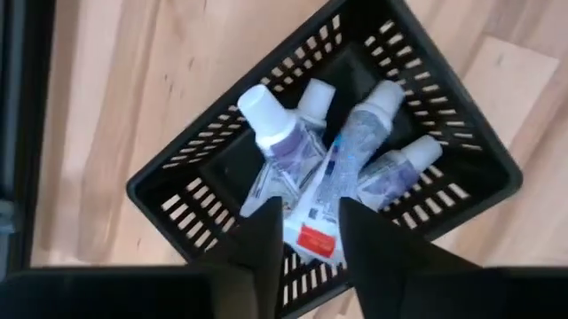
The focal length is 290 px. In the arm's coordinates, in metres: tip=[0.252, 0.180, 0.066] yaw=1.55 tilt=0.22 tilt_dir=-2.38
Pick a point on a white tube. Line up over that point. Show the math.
White tube: at (322, 199)
Where the gripper would land: (319, 181)
Error right in the image ≈ 0.002 m
Error up in the image ≈ -0.010 m
Image right, in the arm's axes = (cos(yaw), sin(yaw)) = (cos(1.55), sin(1.55)) = (0.021, 1.000)
Image up, in the arm's axes = (-sin(yaw), cos(yaw)) = (-1.000, 0.021)
Move = error right × image right + error up × image up = 0.002 × (0.021, 1.000) + (-0.010) × (-1.000, 0.021) = (0.010, 0.002) m
Target = tip + move = (0.252, 0.180) + (0.010, 0.002) = (0.262, 0.182) m
Distance to move = √(0.010² + 0.002²) = 0.010 m
Lined up to begin with (within 0.02 m)? 0.010 < 0.02, so yes
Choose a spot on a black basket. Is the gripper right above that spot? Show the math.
Black basket: at (177, 191)
Where the gripper would land: (319, 181)
Error right in the image ≈ -0.080 m
Error up in the image ≈ -0.009 m
Image right, in the arm's axes = (cos(yaw), sin(yaw)) = (cos(1.55), sin(1.55)) = (0.021, 1.000)
Image up, in the arm's axes = (-sin(yaw), cos(yaw)) = (-1.000, 0.021)
Move = error right × image right + error up × image up = -0.080 × (0.021, 1.000) + (-0.009) × (-1.000, 0.021) = (0.007, -0.080) m
Target = tip + move = (0.252, 0.180) + (0.007, -0.080) = (0.259, 0.100) m
Distance to move = √(0.007² + (-0.080)²) = 0.080 m
Lined up (within 0.02 m)? 0.080 ≥ 0.02, so no
